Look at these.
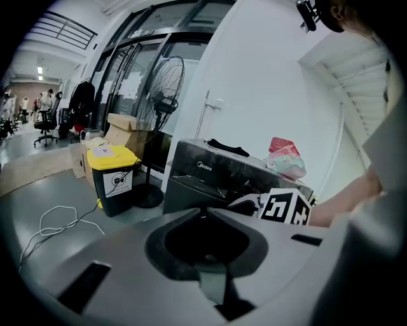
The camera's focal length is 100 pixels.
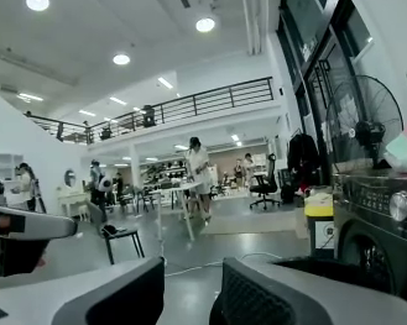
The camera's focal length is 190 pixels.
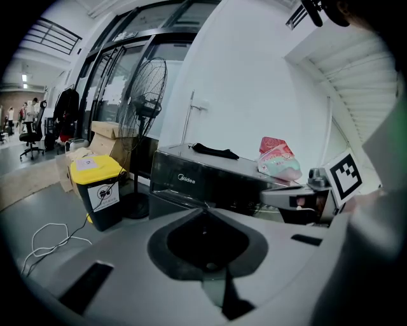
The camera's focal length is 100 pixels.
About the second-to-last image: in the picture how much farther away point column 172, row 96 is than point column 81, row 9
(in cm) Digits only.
324.9
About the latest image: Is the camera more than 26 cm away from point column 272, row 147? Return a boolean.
true
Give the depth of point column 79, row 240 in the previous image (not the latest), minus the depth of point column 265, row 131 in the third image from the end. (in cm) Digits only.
180.0
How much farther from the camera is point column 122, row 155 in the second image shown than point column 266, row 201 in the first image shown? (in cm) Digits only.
633.0
